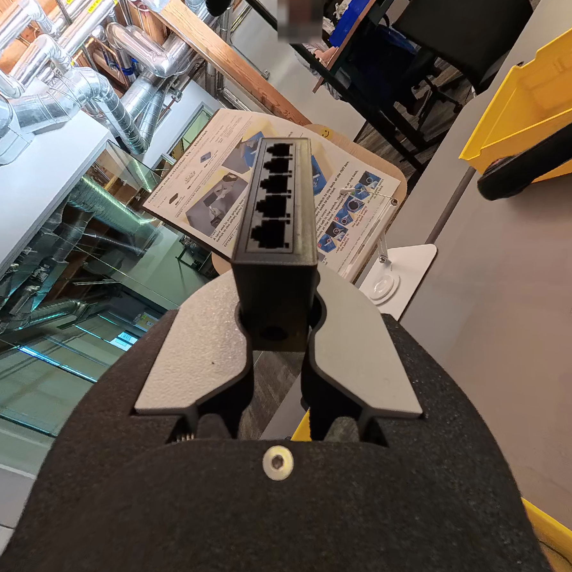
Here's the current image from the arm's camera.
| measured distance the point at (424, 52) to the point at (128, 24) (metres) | 3.03 |
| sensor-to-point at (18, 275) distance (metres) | 2.83 |
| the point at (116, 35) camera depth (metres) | 2.45 |
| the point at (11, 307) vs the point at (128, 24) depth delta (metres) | 0.51 |
